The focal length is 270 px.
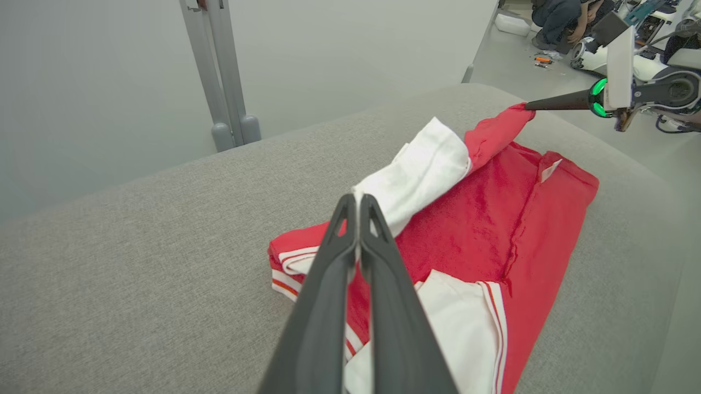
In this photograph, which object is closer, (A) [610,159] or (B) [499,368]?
(B) [499,368]

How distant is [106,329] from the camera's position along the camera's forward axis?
19.0cm

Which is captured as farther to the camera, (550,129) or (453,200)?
(550,129)

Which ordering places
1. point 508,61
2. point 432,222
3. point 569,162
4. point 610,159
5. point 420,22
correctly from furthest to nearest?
point 508,61 → point 420,22 → point 610,159 → point 569,162 → point 432,222

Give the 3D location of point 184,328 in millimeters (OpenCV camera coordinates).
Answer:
(-125, 107, 197)

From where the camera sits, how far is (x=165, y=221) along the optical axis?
0.265 m

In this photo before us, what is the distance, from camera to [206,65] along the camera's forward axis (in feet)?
1.724

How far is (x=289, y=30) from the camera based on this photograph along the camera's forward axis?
58.1 cm

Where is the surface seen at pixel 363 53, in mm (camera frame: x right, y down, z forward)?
(38, -376, 739)

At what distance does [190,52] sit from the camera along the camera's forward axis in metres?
0.494

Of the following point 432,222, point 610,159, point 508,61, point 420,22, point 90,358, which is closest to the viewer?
point 90,358

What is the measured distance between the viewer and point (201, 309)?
0.684 feet

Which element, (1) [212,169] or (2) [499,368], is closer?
(2) [499,368]

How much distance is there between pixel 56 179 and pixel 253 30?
1.558 ft

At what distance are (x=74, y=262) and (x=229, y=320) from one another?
6.14 inches

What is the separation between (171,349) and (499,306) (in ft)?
0.854

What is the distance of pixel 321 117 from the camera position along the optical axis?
2.605 ft

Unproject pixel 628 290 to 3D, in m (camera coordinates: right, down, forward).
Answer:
(0.313, 0.115, 0.283)

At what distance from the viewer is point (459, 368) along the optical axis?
190mm

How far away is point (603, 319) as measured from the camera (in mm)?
253

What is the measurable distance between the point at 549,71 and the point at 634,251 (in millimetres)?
2576

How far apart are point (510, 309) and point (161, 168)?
0.685 m

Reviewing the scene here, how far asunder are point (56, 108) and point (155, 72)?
166 millimetres
